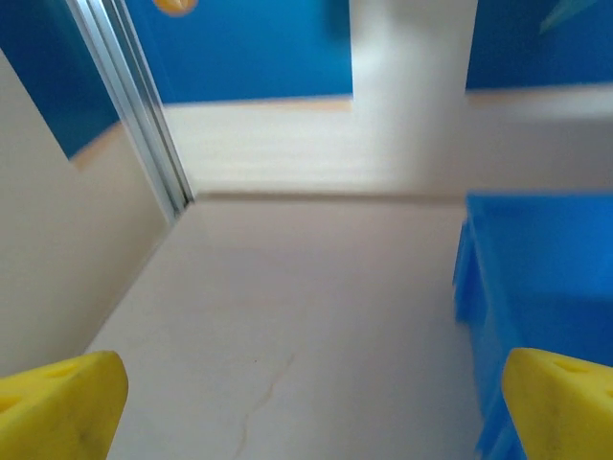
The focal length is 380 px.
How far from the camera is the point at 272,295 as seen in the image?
1.284 feet

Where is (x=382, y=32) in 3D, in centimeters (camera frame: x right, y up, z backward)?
(7.9, 20.7, -39.3)

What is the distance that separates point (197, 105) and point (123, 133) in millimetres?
101

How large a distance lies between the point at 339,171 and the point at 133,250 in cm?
29.3

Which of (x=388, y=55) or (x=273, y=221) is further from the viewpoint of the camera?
(x=273, y=221)

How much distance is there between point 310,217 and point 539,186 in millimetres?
290

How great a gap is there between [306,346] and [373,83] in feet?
0.970

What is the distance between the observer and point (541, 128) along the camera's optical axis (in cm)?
42.5

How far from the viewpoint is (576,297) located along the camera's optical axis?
33.3 centimetres

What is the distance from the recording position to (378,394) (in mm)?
298

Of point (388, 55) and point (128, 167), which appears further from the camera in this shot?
point (128, 167)

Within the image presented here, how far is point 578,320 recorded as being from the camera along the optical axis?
0.318 metres

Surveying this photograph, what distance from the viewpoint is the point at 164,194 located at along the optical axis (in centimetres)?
54.9

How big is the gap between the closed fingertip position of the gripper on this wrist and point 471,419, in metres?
0.240

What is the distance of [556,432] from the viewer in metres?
0.075

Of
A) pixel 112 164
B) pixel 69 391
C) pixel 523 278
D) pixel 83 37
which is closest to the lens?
pixel 69 391

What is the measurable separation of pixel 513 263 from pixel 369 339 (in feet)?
0.461

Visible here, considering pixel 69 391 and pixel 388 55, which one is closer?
pixel 69 391

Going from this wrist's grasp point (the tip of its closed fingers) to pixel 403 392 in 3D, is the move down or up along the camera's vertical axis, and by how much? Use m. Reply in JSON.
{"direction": "down", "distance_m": 0.094}

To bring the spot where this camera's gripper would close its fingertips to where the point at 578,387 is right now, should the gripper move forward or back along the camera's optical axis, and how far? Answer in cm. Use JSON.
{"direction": "back", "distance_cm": 2.4}

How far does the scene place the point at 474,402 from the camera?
0.928 ft

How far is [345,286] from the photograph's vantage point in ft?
1.276

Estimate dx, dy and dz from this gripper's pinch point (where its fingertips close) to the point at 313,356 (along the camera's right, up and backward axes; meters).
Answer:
(0.004, -0.076, -0.237)

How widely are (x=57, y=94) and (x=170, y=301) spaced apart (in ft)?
0.797

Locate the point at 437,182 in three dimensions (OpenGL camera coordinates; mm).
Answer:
(171, 61, -492)

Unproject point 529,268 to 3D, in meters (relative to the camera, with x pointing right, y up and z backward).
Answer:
(0.191, -0.034, -0.321)

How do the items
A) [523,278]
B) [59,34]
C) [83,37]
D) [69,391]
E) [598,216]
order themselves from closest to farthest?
[69,391] < [598,216] < [523,278] < [59,34] < [83,37]
